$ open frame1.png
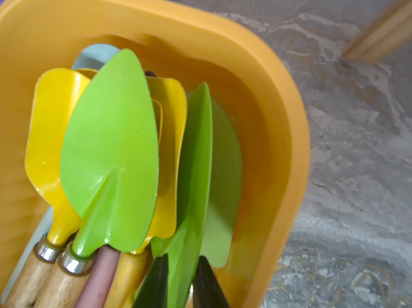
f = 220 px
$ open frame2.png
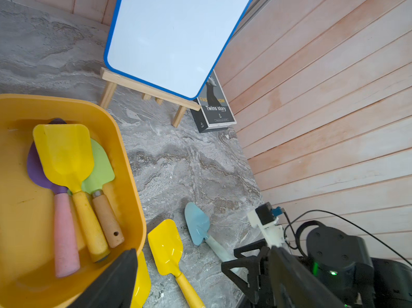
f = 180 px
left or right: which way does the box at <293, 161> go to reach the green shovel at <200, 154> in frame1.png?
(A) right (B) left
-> B
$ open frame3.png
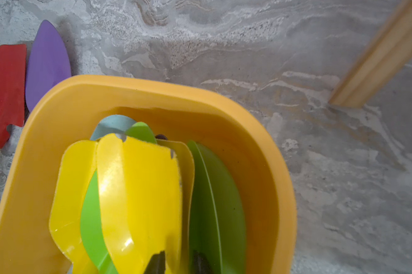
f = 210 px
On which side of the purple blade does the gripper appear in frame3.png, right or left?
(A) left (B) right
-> B
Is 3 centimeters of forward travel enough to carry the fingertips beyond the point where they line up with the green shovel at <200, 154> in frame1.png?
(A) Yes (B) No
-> A
